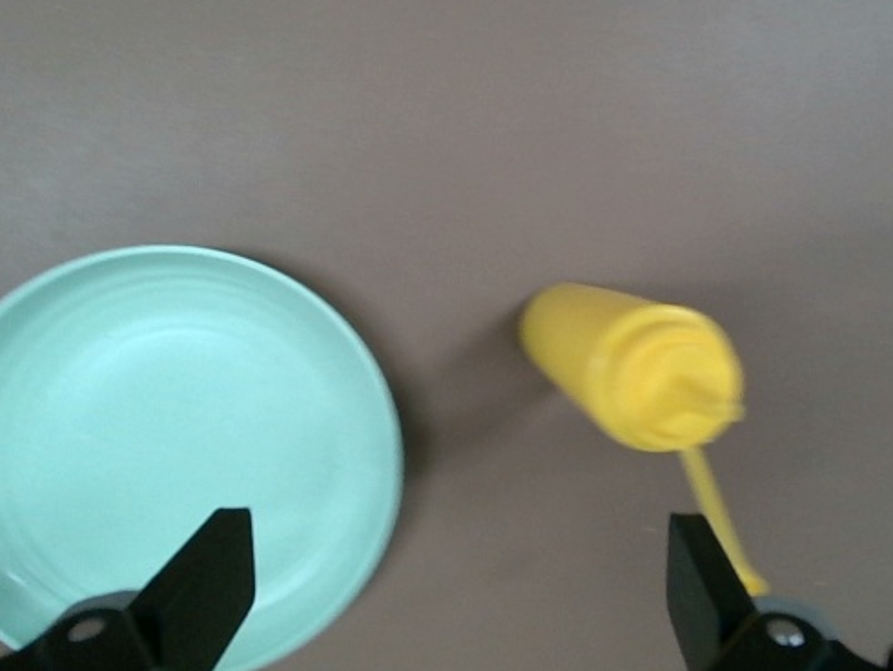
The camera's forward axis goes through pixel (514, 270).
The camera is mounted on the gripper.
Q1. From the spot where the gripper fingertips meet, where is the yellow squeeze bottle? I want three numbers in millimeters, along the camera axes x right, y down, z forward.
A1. 51, -30, 47

